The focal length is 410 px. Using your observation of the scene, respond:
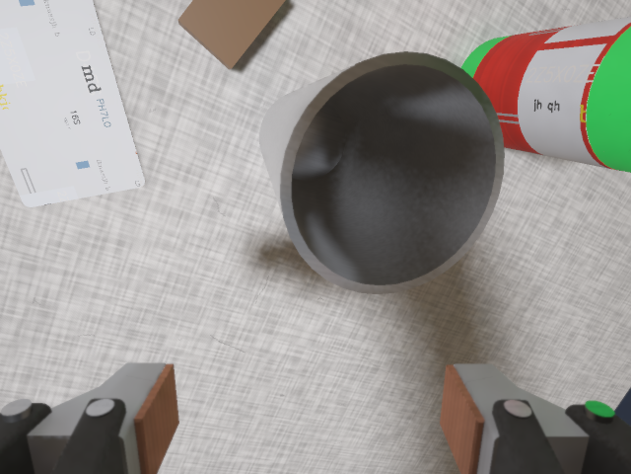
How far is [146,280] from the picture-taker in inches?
8.56

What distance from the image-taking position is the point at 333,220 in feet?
0.559

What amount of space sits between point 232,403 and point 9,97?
0.199 meters

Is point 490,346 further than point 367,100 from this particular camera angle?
Yes

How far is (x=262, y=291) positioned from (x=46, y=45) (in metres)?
0.153

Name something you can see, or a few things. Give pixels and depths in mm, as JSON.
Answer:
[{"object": "block", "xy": [228, 25], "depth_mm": 176}, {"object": "card", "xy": [61, 105], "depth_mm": 180}, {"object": "bottle", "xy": [562, 91], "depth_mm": 161}, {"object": "cup", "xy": [385, 170], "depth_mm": 180}]

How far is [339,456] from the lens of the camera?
0.981 ft

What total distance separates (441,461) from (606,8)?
0.332 metres

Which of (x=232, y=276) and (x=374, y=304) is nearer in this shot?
(x=232, y=276)

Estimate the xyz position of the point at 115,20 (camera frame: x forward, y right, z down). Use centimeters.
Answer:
(17.6, -8.5, -9.2)

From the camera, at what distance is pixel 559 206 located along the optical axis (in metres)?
0.276

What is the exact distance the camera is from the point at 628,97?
0.137m

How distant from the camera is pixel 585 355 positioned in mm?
336

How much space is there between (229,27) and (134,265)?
12.4cm

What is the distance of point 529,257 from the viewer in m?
0.284

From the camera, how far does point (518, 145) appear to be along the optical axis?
20.3 centimetres

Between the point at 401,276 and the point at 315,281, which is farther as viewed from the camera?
the point at 315,281

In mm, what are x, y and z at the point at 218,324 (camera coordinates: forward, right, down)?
(237, -56, 50)
